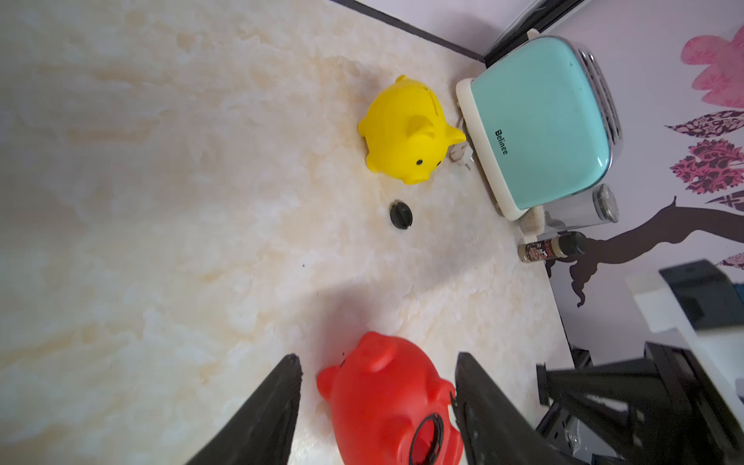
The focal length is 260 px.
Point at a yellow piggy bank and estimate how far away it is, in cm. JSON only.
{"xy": [409, 136], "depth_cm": 28.8}
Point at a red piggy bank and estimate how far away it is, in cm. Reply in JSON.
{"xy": [386, 393], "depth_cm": 20.0}
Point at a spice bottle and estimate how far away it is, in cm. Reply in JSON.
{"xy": [567, 244], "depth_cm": 47.1}
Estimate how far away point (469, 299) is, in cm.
42.3
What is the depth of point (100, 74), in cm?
21.3
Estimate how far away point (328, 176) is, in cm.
31.9
